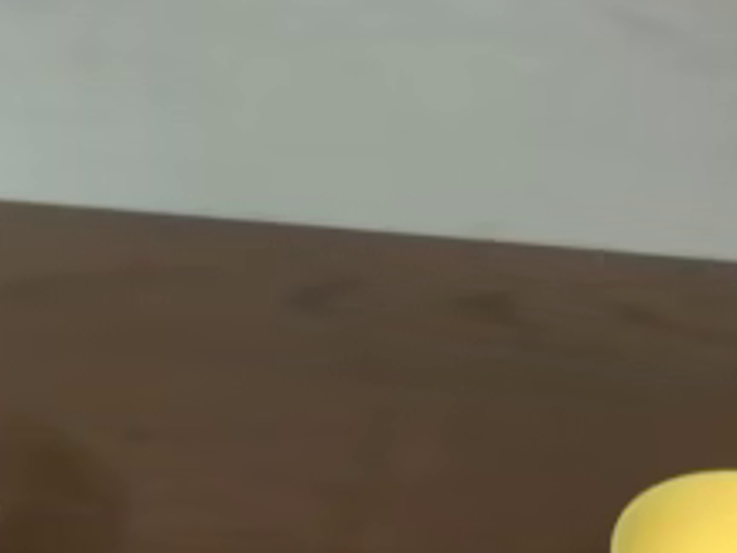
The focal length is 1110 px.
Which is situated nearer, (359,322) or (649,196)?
(359,322)

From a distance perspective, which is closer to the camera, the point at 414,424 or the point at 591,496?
the point at 591,496

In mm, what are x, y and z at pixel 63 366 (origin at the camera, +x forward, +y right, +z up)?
(461, -130, -39)

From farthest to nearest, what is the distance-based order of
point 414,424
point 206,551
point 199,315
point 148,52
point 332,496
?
1. point 148,52
2. point 199,315
3. point 414,424
4. point 332,496
5. point 206,551

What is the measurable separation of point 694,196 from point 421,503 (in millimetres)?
299

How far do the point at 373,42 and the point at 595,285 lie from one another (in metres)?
0.170

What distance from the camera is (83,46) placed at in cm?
56.9

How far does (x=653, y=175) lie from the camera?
0.620 metres

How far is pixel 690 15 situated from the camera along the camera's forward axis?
583 millimetres

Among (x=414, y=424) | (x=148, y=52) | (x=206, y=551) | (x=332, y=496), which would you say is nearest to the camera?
(x=206, y=551)

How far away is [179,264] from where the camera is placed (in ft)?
1.835

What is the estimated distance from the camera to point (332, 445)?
0.432m

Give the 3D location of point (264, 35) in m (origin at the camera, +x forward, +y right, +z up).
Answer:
(0.573, -0.054, 0.122)

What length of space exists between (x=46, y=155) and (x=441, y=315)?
0.759 ft

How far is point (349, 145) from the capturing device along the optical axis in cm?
60.1

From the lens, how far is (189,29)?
0.569 meters

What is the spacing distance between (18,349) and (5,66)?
0.178 m

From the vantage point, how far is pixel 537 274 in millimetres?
600

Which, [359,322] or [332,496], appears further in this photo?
[359,322]

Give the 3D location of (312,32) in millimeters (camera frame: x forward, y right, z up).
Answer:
(574, -30, 123)

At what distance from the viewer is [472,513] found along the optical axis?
40.4 cm

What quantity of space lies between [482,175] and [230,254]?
0.473 ft

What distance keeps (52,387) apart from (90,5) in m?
0.216
